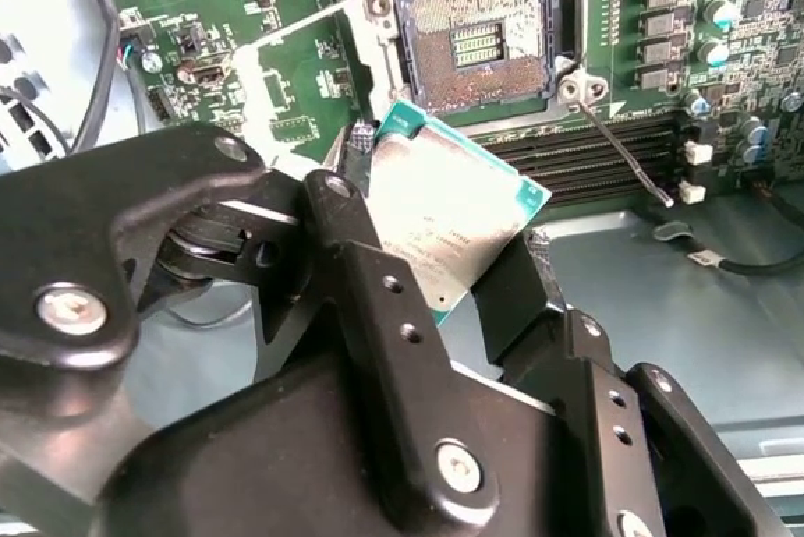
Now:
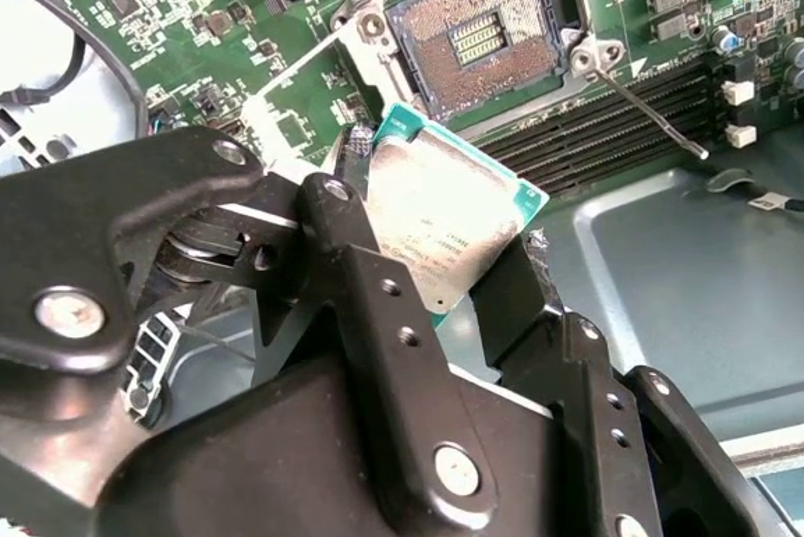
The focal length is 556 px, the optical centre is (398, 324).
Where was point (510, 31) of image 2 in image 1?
[509, 45]
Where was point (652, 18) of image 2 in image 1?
[638, 67]
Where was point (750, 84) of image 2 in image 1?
[710, 148]
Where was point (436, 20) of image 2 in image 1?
[441, 16]
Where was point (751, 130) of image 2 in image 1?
[701, 190]
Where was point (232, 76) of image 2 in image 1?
[219, 19]
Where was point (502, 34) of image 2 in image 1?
[501, 46]
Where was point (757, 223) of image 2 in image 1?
[690, 276]
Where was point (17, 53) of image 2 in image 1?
out of view
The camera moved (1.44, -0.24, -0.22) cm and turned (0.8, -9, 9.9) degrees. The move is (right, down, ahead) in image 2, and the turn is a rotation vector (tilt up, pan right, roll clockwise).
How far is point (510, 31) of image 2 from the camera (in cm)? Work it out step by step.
Same point in image 1: (509, 45)
Lens distortion: small
Without the rotation = (509, 45) rotated by (-0.8, 9, -9.9) degrees = (550, 21)
Disparity in x = 550 - 510 = 40 px
Pixels from centre = 550 - 398 = 152 px
Depth = (focal length · move right - pixels from centre · move ahead) / disparity = (556 · 1.44 - 152 · (-0.22)) / 40 = (800.64 - (-33.44)) / 40 = 834.08 / 40 = 20.9 cm
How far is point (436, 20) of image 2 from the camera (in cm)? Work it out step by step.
Same point in image 1: (441, 16)
Lens distortion: small
Without the rotation = (441, 16) rotated by (-0.8, 9, -9.9) degrees = (475, 11)
Disparity in x = 475 - 436 = 39 px
Pixels from centre = 475 - 398 = 77 px
Depth = (focal length · move right - pixels from centre · move ahead) / disparity = (556 · 1.44 - 77 · (-0.22)) / 39 = (800.64 - (-16.94)) / 39 = 817.58 / 39 = 21.0 cm
